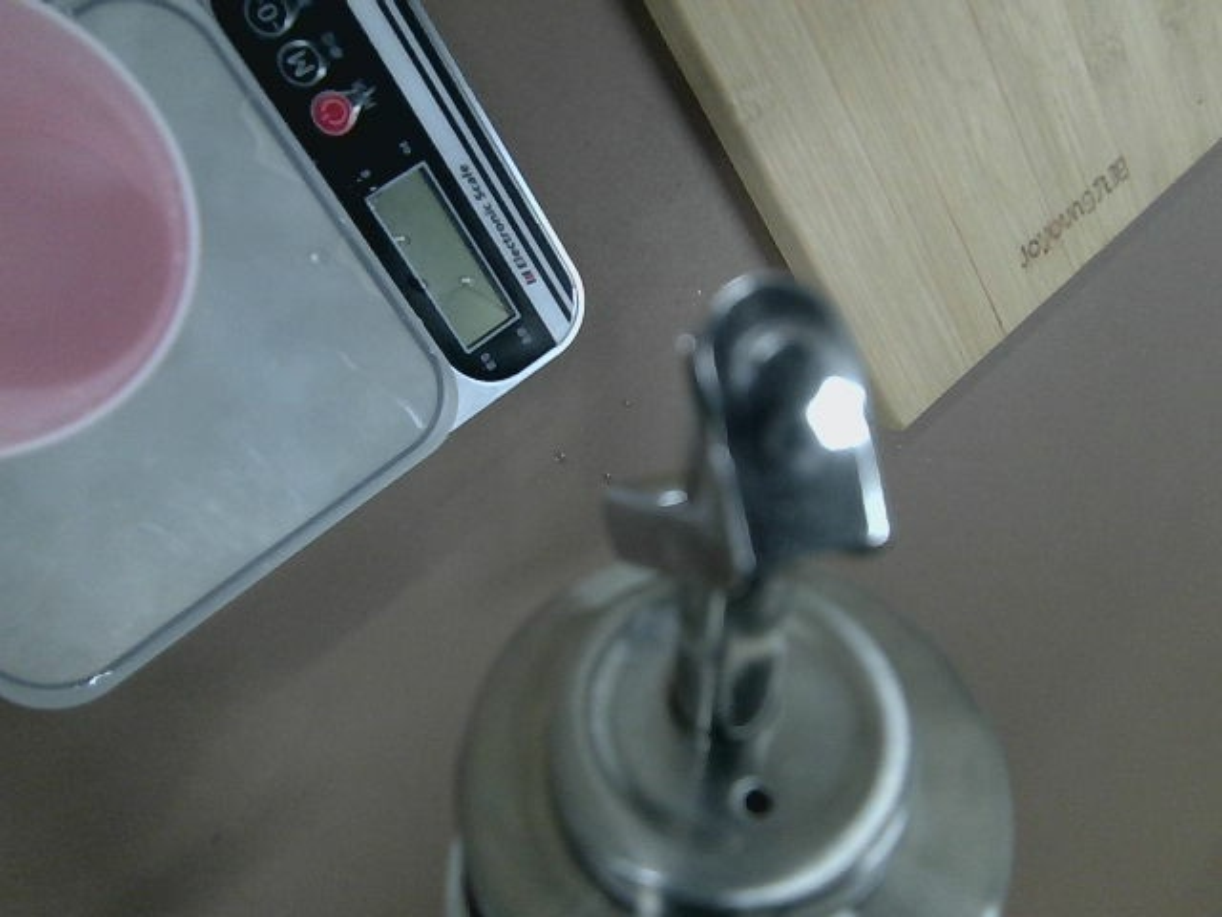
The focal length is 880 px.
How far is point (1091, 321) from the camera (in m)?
0.410
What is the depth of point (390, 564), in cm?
30.1
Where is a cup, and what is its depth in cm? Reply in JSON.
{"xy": [100, 220], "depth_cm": 21.3}
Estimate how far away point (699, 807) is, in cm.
15.4
